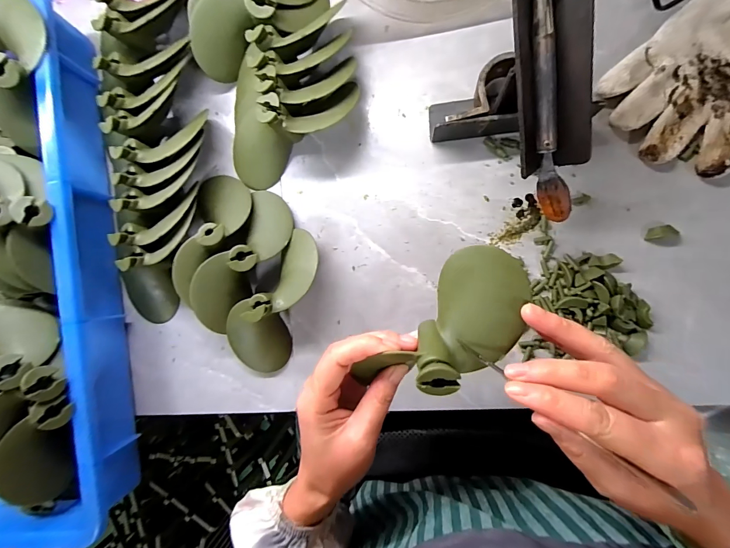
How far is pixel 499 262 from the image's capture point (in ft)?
0.74

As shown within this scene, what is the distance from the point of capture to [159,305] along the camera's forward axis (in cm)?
39.5

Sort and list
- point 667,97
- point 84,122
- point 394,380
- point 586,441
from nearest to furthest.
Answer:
point 586,441 < point 394,380 < point 667,97 < point 84,122

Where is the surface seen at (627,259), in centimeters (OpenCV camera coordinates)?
(24.8, -1.4, 32.6)

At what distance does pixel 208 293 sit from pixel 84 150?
0.692ft

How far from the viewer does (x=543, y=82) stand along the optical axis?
10.04 inches

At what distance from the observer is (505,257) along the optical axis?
0.22m

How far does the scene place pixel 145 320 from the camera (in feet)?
1.32

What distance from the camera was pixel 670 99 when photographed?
12.40 inches

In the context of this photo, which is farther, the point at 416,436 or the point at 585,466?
the point at 416,436

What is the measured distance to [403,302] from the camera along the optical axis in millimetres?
354

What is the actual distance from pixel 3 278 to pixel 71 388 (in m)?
0.12

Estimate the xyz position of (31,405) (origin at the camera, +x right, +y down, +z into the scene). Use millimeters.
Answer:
(-303, 119, 314)

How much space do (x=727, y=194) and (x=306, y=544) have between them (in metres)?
0.48

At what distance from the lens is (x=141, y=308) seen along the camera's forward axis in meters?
0.39

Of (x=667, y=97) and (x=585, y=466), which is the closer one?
(x=585, y=466)

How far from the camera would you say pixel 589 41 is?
0.24 m

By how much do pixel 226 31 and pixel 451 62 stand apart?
0.759 feet

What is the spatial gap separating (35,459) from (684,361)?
61.1 cm

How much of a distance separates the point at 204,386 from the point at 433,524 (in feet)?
0.91

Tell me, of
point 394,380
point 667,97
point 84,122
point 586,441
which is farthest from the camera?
point 84,122

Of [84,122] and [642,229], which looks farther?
[84,122]

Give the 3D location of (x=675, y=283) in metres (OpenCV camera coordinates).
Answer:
(0.292, 0.009, 0.325)
